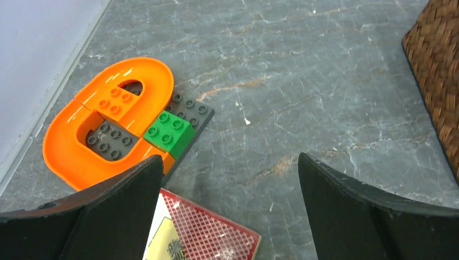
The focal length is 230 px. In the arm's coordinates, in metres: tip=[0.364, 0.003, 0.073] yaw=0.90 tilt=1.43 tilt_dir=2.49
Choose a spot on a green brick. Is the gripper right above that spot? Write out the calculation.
Green brick: at (170, 130)
Spot straight below the gripper: (239, 189)
Gap right in the image ≈ -0.057 m
Gap up in the image ≈ 0.046 m
Image right, in the arm's axes = (cos(yaw), sin(yaw)) = (cos(0.90), sin(0.90)) = (0.622, 0.783)
Image up, in the arm's axes = (-sin(yaw), cos(yaw)) = (-0.783, 0.622)
Move = gap right × image right + gap up × image up = -0.057 × (0.622, 0.783) + 0.046 × (-0.783, 0.622) = (-0.071, -0.016) m
Goal = tip + move = (0.364, 0.003) + (-0.071, -0.016) = (0.293, -0.013) m
Length of the move = √((-0.071)² + (-0.016)²) = 0.073 m
Lined up (within 0.02 m)? 0.073 ≥ 0.02, so no
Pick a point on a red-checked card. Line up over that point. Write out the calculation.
Red-checked card: at (205, 233)
Spot straight below the gripper: (239, 189)
Gap right in the image ≈ -0.024 m
Gap up in the image ≈ -0.038 m
Image right, in the arm's axes = (cos(yaw), sin(yaw)) = (cos(0.90), sin(0.90)) = (0.622, 0.783)
Image up, in the arm's axes = (-sin(yaw), cos(yaw)) = (-0.783, 0.622)
Move = gap right × image right + gap up × image up = -0.024 × (0.622, 0.783) + (-0.038) × (-0.783, 0.622) = (0.015, -0.042) m
Goal = tip + move = (0.364, 0.003) + (0.015, -0.042) = (0.379, -0.039) m
Length of the move = √(0.015² + (-0.042)²) = 0.045 m
Lined up before the move (within 0.02 m)? 0.045 ≥ 0.02, so no
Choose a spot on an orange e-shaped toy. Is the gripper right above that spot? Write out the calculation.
Orange e-shaped toy: at (108, 108)
Spot straight below the gripper: (239, 189)
Gap right in the image ≈ -0.121 m
Gap up in the image ≈ 0.072 m
Image right, in the arm's axes = (cos(yaw), sin(yaw)) = (cos(0.90), sin(0.90)) = (0.622, 0.783)
Image up, in the arm's axes = (-sin(yaw), cos(yaw)) = (-0.783, 0.622)
Move = gap right × image right + gap up × image up = -0.121 × (0.622, 0.783) + 0.072 × (-0.783, 0.622) = (-0.132, -0.050) m
Goal = tip + move = (0.364, 0.003) + (-0.132, -0.050) = (0.232, -0.047) m
Length of the move = √((-0.132)² + (-0.050)²) = 0.141 m
Lined up (within 0.02 m)? 0.141 ≥ 0.02, so no
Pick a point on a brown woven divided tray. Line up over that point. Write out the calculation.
Brown woven divided tray: at (435, 65)
Spot straight below the gripper: (239, 189)
Gap right in the image ≈ 0.182 m
Gap up in the image ≈ 0.094 m
Image right, in the arm's axes = (cos(yaw), sin(yaw)) = (cos(0.90), sin(0.90)) = (0.622, 0.783)
Image up, in the arm's axes = (-sin(yaw), cos(yaw)) = (-0.783, 0.622)
Move = gap right × image right + gap up × image up = 0.182 × (0.622, 0.783) + 0.094 × (-0.783, 0.622) = (0.040, 0.201) m
Goal = tip + move = (0.364, 0.003) + (0.040, 0.201) = (0.404, 0.204) m
Length of the move = √(0.040² + 0.201²) = 0.205 m
Lined up before the move (within 0.02 m)? 0.205 ≥ 0.02, so no
